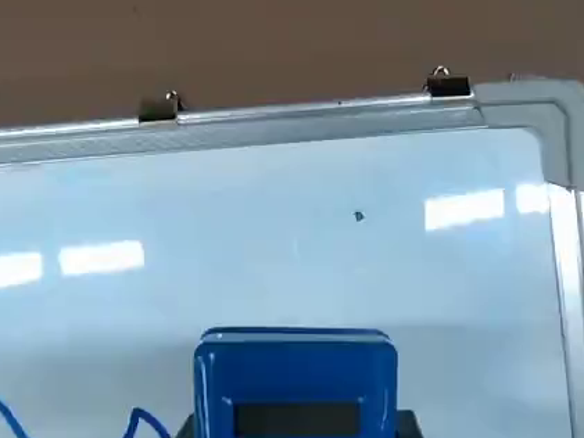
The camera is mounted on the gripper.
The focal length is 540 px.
Query: Locate any small clips with one point. Answer 'absent' if you can't see it.
Result: column 444, row 82
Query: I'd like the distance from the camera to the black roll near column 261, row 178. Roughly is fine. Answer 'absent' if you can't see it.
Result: absent
